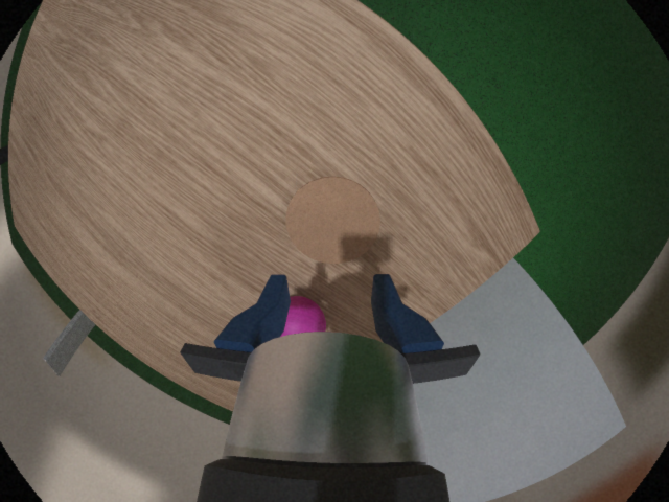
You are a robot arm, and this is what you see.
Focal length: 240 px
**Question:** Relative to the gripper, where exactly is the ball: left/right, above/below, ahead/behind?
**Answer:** Go 29 mm to the left, 97 mm down and 72 mm forward.

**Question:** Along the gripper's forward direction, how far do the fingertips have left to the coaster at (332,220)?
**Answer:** 114 mm along the approach axis.

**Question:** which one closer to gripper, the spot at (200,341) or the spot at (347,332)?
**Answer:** closer: the spot at (347,332)

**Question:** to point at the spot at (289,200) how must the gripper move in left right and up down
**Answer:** It needs 42 mm to the left and 10 mm up.

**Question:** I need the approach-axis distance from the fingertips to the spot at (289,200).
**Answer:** 118 mm or so.

